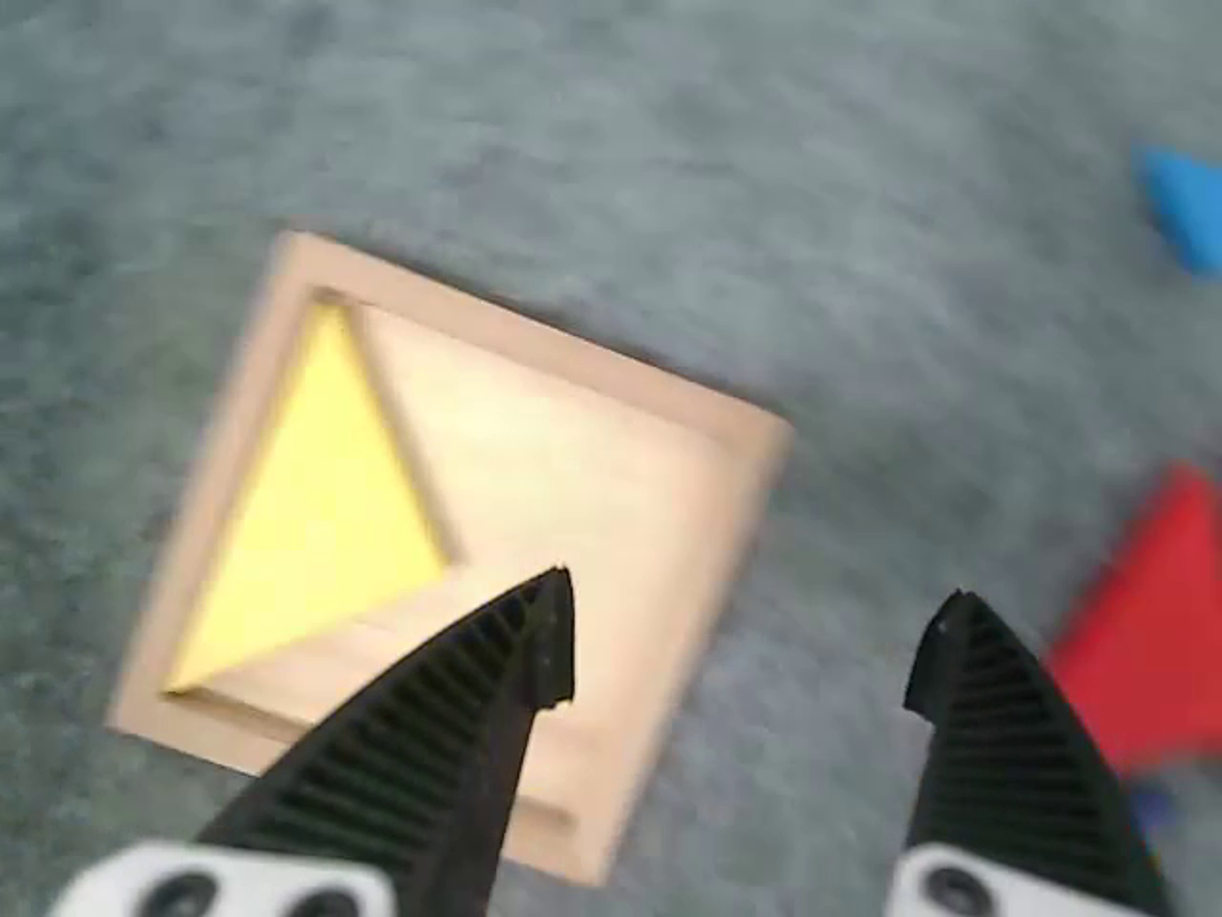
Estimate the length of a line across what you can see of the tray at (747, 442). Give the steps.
Physical size ~ 12.6 cm
Edge pixels: (193, 473), (696, 660)
Apparent size = sqrt((696 - 193)**2 + (660 - 473)**2) = 537 px
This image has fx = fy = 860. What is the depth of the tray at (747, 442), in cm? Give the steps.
Depth = focal length * physical size / apparent size = 860 * 12.6 / 537 = 20.2 cm
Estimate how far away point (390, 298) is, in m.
0.196
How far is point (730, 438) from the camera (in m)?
0.203
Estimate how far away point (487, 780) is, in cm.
9.5
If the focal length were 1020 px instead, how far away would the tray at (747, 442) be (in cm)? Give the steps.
Depth = focal length * physical size / apparent size = 1020 * 12.6 / 537 = 23.9 cm
